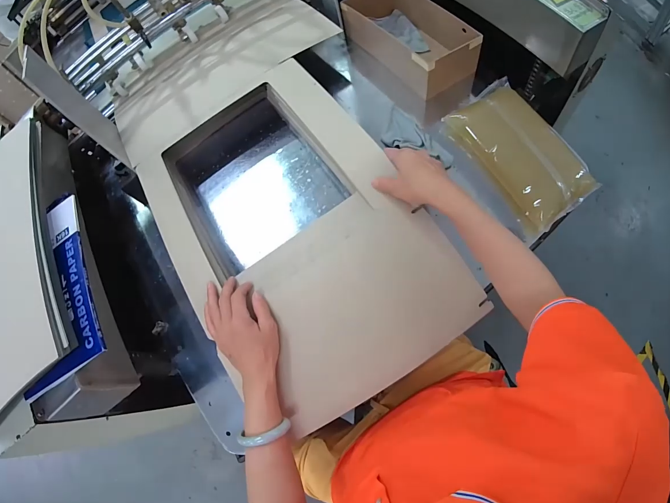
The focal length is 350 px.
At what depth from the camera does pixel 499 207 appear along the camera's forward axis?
1.818 feet

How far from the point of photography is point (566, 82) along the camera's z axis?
54.3 cm

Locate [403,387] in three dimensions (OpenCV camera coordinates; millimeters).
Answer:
(110, 215, 528)

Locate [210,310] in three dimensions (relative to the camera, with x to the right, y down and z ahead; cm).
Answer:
(-17.4, 8.3, 46.8)

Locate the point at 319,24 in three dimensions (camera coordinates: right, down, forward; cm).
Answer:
(-2.4, -44.5, 59.1)

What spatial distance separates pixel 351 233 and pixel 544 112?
1.712 feet

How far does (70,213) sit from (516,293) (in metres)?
0.605

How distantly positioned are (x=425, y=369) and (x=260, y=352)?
0.862 feet

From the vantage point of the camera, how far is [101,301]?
0.460 m

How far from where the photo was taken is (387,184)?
0.480 m

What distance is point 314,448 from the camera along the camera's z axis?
1.726 feet

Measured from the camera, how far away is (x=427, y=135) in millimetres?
587

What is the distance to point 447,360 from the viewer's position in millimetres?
525

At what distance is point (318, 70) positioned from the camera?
0.718 m

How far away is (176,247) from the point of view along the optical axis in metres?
0.518
